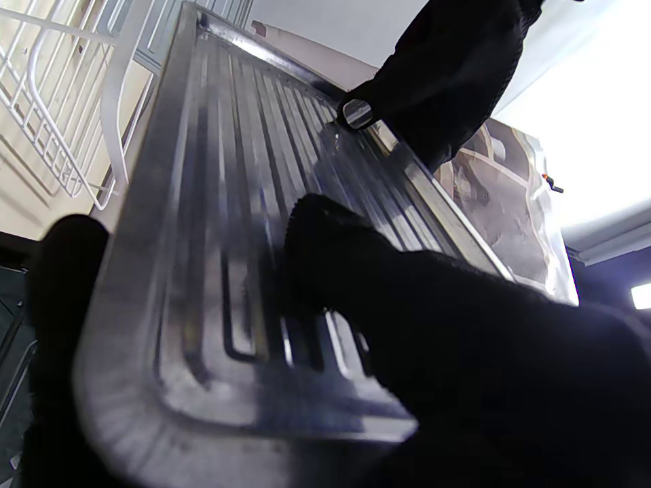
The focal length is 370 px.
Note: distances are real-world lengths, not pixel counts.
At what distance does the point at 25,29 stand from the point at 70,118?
0.362 feet

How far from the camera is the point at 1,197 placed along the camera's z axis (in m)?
0.275

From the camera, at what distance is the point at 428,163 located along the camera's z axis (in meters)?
0.247

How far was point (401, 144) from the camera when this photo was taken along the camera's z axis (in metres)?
0.244

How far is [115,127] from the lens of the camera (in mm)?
205

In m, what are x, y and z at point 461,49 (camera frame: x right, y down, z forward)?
(0.073, -0.106, 0.208)

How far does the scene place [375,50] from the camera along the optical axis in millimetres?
937

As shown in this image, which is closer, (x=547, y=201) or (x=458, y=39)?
(x=458, y=39)

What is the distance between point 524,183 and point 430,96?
0.992m

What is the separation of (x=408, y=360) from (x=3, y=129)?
0.335 metres

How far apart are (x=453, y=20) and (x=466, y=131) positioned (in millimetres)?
62

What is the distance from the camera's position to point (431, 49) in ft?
0.695

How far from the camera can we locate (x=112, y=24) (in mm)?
345

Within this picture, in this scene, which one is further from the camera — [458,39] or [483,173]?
[483,173]

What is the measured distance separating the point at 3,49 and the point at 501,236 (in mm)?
942

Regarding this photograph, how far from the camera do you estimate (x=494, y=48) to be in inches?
8.24

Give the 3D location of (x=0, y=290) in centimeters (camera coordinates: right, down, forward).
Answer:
(-22.9, 3.3, 23.9)

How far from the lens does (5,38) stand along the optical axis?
0.744 ft

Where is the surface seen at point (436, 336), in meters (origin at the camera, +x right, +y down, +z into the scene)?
(0.020, 0.017, 0.069)
